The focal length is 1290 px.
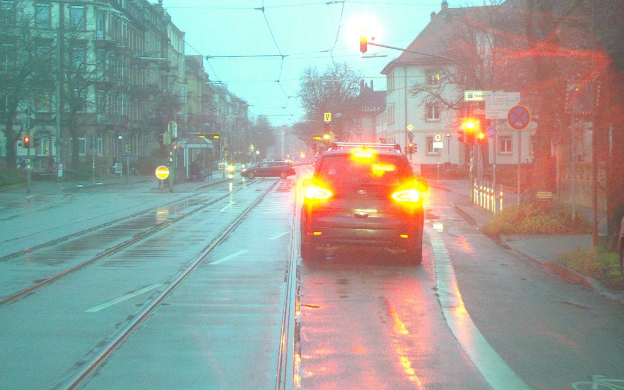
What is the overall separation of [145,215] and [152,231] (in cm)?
100

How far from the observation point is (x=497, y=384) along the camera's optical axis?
29.8 ft

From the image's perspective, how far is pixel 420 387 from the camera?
8.95 metres

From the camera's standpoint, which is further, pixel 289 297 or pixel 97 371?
pixel 289 297

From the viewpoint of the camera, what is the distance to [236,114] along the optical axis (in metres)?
61.5

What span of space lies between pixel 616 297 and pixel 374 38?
33306mm

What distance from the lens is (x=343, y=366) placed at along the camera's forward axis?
9.78 meters

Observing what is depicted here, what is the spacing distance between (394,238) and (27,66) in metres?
54.2

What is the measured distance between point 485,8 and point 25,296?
118 ft

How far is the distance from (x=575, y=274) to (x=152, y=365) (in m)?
10.0

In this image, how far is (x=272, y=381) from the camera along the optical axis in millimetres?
9137

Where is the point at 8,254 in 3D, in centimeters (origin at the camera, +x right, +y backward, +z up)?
(-497, -2117, -97)

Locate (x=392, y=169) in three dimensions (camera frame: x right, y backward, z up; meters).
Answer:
(1.17, -18.77, 0.36)

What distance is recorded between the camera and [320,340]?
11151 mm

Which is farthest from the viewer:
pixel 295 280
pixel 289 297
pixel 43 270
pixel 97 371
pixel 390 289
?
pixel 43 270

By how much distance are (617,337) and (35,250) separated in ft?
41.0

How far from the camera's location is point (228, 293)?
48.4 ft

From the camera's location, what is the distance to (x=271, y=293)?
15.1 m

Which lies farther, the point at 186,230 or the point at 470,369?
the point at 186,230

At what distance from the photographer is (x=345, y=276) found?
1710cm

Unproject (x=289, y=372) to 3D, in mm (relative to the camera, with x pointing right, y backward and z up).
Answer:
(-162, -9421, -1287)

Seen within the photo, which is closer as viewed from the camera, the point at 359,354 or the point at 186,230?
the point at 359,354

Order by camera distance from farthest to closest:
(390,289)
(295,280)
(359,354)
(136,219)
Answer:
1. (136,219)
2. (295,280)
3. (390,289)
4. (359,354)
